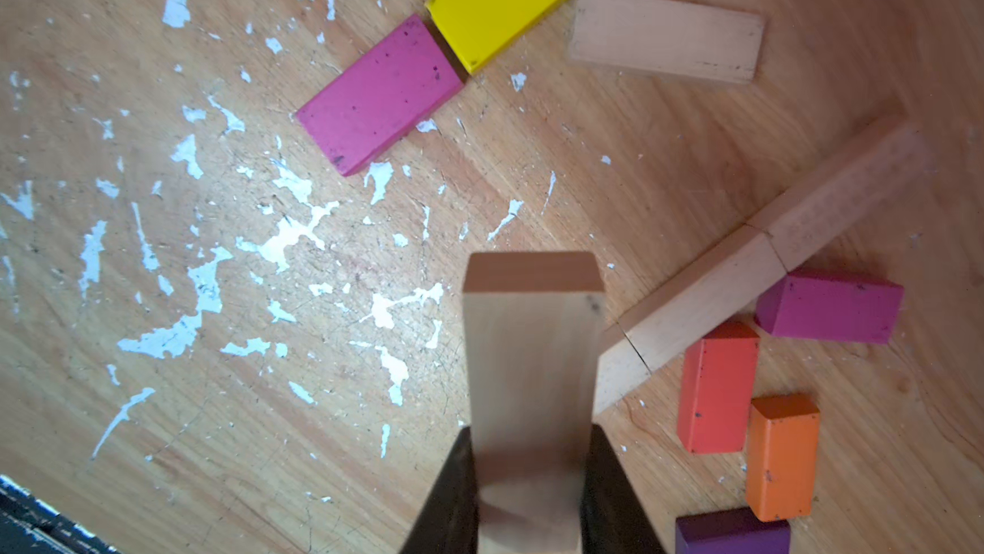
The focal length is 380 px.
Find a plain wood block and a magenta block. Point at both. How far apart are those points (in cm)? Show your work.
Plain wood block: at (647, 34), depth: about 14.8 cm
Magenta block: at (402, 79), depth: about 14.6 cm
Offset across the image: about 9.6 cm
Depth offset = 14.8 - 14.6 = 0.2 cm
Straight-line distance = sqrt(offset across the image^2 + depth offset^2) = sqrt(9.6^2 + 0.2^2) = 9.6 cm
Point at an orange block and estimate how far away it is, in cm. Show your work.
Position in the image: (782, 445)
Edges: (777, 519), (786, 396)
Apparent size = sqrt((786 - 777)^2 + (519 - 396)^2) = 123 px
Physical size: about 6.4 cm
Distance = focal length * physical size / apparent size = 380 * 6.4 / 123 = 19.8 cm
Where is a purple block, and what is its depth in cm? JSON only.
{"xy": [726, 544], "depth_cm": 21.0}
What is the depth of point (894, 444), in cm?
21.6
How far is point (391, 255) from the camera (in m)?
0.176
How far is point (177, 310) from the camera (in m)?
0.177
